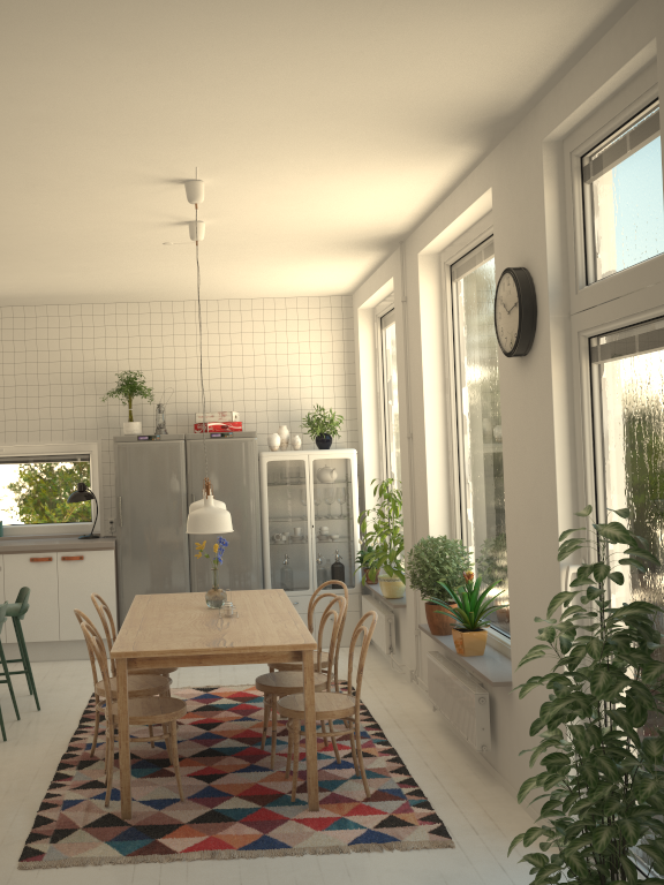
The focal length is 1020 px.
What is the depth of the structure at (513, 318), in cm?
422.7
